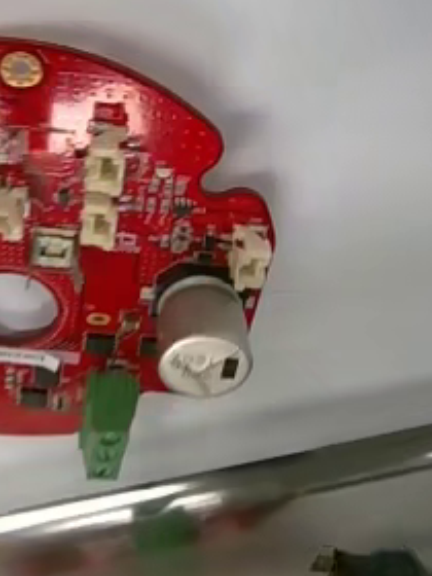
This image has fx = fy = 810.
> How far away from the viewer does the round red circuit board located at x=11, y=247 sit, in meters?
Around 0.138 m.
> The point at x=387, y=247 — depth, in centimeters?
The point at x=387, y=247 sits about 16.0 cm away.
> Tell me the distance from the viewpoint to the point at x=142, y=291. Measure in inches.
5.8 in from the camera.
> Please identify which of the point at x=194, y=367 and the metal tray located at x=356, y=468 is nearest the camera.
The point at x=194, y=367 is in front.
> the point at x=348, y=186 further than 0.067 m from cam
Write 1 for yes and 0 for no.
1
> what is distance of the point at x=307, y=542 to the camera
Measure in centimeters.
It's 17.2 cm away.
